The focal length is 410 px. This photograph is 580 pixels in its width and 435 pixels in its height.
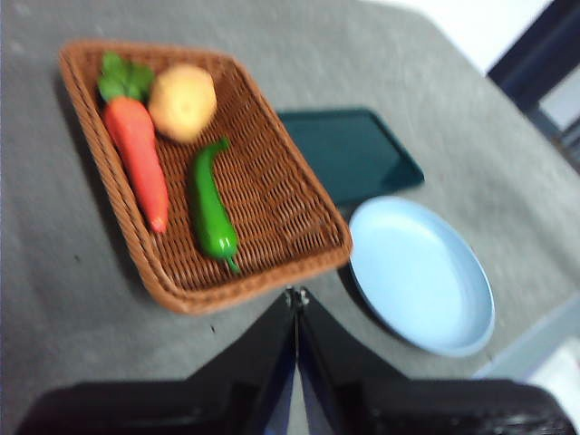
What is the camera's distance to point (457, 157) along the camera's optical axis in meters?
0.709

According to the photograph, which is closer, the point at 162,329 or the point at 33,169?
the point at 162,329

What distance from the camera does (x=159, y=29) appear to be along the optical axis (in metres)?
0.550

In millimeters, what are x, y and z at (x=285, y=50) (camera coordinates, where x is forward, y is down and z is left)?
(662, -269, 18)

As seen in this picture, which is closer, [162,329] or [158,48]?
[162,329]

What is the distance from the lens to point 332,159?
21.58 inches

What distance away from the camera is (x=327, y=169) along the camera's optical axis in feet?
1.747

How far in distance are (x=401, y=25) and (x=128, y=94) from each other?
2.519 ft

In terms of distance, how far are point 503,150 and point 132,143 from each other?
2.313 feet

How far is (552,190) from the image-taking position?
2.620 ft

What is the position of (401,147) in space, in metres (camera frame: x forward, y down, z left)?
(0.634, -0.109, -0.160)

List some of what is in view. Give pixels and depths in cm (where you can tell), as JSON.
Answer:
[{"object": "wicker basket", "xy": [299, 261]}, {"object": "pepper", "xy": [210, 205], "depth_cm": 36.8}]

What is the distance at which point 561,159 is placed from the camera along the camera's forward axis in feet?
3.000

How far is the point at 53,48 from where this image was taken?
1.465 feet

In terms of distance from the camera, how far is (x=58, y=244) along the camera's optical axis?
0.329 meters

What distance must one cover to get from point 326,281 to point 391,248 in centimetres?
11.5

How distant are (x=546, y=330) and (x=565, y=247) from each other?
8.47 inches

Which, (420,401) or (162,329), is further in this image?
(162,329)
